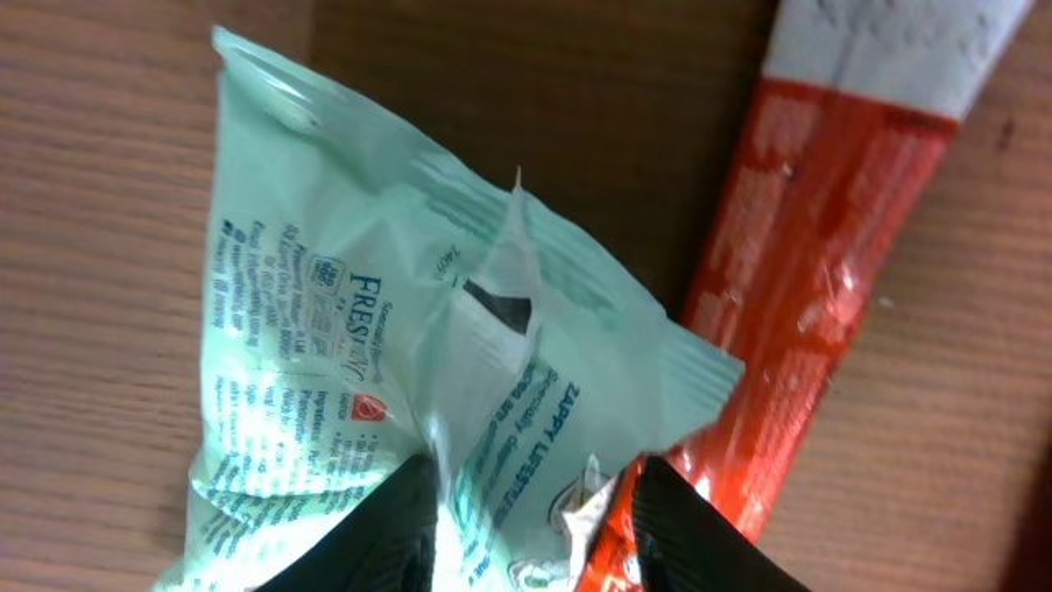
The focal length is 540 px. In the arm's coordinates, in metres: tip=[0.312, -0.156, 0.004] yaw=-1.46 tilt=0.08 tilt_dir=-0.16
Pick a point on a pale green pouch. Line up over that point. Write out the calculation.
Pale green pouch: pixel (429, 323)
Where the gripper would land: (523, 486)
Offset right in the image ~ -0.014 m
Offset up in the image ~ 0.033 m
Image right, in the arm's axes = (cos(yaw), sin(yaw)) = (cos(-1.46), sin(-1.46)) = (0.111, -0.994)
Image up, in the arm's axes = (-sin(yaw), cos(yaw)) = (0.994, 0.111)
Move = offset right * image right + offset up * image up = -0.014 * (0.111, -0.994) + 0.033 * (0.994, 0.111) = (0.031, 0.018) m
Goal = tip + move = (0.312, -0.156) + (0.031, 0.018) = (0.343, -0.138) m
Length of the move = sqrt(0.031**2 + 0.018**2) = 0.036 m
Lined up before moving (within 0.02 m)? 0.036 >= 0.02, so no
